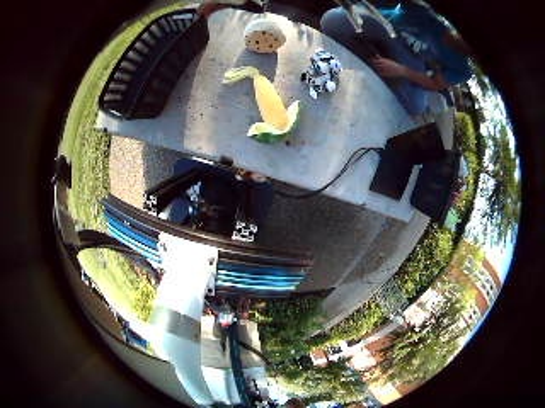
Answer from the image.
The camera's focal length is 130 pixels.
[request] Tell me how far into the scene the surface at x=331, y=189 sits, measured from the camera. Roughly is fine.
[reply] approximately 48 centimetres
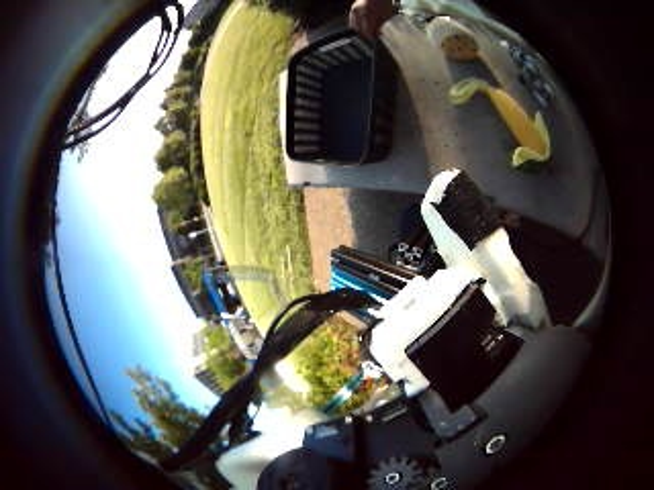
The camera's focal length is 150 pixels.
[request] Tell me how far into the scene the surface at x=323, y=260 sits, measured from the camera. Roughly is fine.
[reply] approximately 168 centimetres
